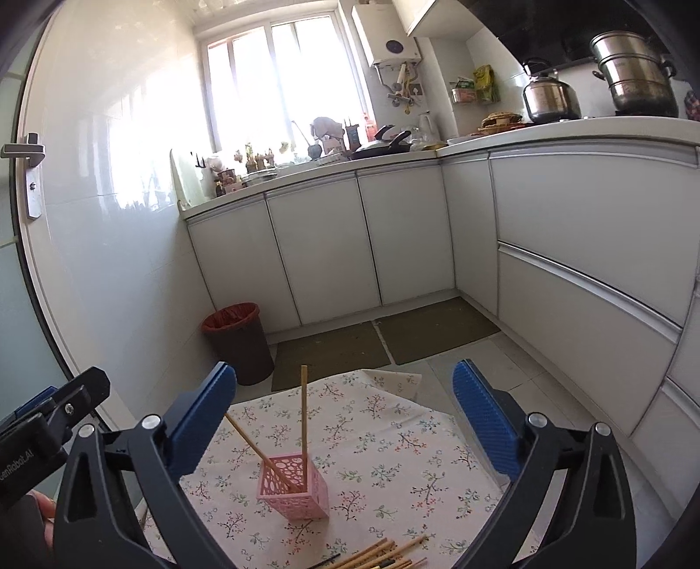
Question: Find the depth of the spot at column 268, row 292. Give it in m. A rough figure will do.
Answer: 1.23

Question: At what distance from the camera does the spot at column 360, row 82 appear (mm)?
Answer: 1419

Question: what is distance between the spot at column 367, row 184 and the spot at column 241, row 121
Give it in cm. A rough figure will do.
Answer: 112

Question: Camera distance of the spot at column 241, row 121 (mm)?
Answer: 1480

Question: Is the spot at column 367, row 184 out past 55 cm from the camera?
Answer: Yes

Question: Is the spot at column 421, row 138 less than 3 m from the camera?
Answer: Yes

